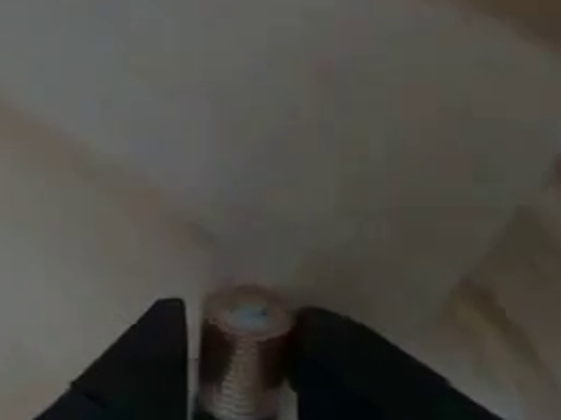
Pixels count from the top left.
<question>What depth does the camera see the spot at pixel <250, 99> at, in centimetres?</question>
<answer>7.7 cm</answer>
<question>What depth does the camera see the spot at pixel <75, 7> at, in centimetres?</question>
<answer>7.7 cm</answer>
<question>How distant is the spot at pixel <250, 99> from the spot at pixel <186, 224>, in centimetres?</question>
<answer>1.6 cm</answer>
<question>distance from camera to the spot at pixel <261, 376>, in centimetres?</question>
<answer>8.4 cm</answer>
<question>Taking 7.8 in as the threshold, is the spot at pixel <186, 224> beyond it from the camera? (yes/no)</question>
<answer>no</answer>
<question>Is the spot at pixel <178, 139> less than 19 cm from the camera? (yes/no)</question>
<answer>yes</answer>
